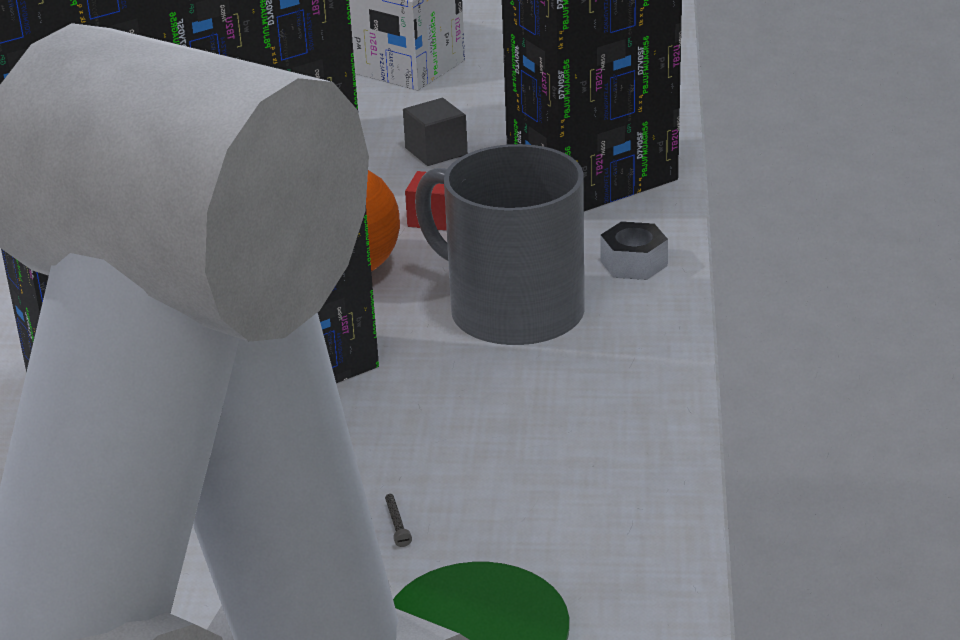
Operator: Out of the bolt at (401, 532) and the cube at (435, 131), which one is the farther away?
A) the bolt
B) the cube
Robot: B
Operator: does the nut at (634, 250) exceed 200 centimetres in distance from the camera
A) Yes
B) No
Robot: B
Operator: How far off is the mug at (510, 249) from whoever took this picture?
A) 110.5 centimetres
B) 61.8 centimetres
Robot: A
Operator: how far away is pixel (665, 110) from the camera in this shot
A) 73.7 centimetres
B) 127.6 centimetres
C) 220.8 centimetres
Robot: B
